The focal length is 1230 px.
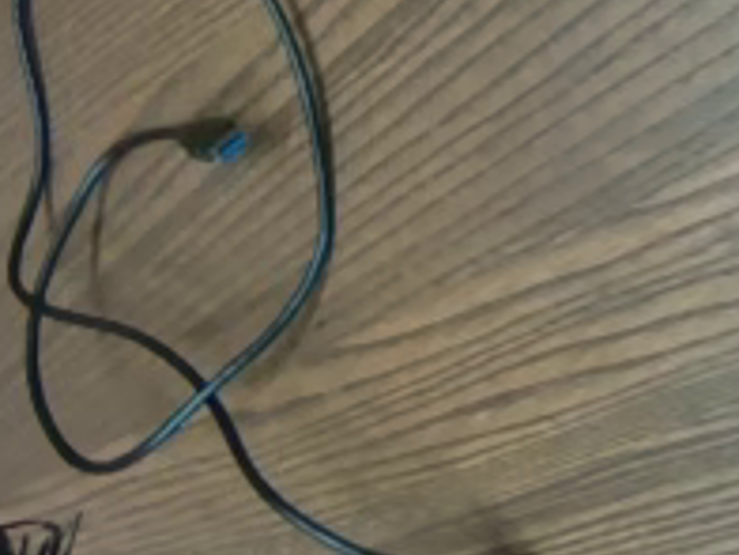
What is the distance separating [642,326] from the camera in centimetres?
38.3

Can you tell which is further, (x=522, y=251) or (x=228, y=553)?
(x=228, y=553)

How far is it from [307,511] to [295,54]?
0.173 m

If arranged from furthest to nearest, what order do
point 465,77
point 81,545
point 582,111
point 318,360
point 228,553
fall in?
1. point 81,545
2. point 228,553
3. point 318,360
4. point 465,77
5. point 582,111

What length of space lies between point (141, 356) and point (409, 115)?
17.4cm

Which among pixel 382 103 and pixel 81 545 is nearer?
pixel 382 103

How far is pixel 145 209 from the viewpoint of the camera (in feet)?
1.695

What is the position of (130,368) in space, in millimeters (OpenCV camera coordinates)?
(-93, 35, 542)

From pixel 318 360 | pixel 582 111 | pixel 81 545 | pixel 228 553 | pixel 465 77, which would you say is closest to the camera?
pixel 582 111

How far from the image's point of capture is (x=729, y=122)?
1.147 ft

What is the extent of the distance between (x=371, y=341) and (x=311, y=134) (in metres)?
0.077

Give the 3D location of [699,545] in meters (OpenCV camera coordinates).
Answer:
(0.105, 0.086, 0.387)

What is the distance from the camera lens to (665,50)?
358 millimetres

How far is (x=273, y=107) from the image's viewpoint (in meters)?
0.464

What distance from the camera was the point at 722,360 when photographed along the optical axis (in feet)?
1.207

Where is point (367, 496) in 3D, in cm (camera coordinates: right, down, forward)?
(0.2, 8.0, 47.3)

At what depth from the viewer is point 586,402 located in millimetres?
403

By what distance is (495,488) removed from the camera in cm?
43.5

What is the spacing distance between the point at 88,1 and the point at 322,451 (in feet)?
0.655

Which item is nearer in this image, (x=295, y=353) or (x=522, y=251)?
(x=522, y=251)

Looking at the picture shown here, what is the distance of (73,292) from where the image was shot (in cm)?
55.5

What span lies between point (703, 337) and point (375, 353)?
5.14 inches

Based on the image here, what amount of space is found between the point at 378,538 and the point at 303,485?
3.8 cm
